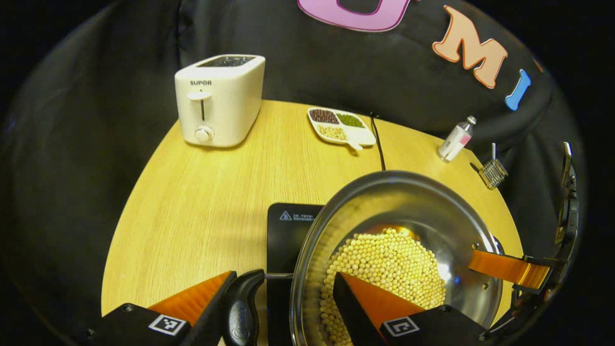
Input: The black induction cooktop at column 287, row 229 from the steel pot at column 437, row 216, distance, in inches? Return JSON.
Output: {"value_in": 7.7}
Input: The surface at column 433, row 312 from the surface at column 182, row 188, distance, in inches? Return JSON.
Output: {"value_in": 13.1}
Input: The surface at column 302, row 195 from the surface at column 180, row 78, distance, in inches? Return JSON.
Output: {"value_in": 11.2}
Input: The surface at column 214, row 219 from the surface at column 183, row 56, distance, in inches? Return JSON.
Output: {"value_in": 20.6}
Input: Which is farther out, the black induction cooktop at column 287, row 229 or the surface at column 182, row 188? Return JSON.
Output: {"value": "surface at column 182, row 188"}
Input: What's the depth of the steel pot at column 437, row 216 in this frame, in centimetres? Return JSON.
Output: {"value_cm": 21.8}
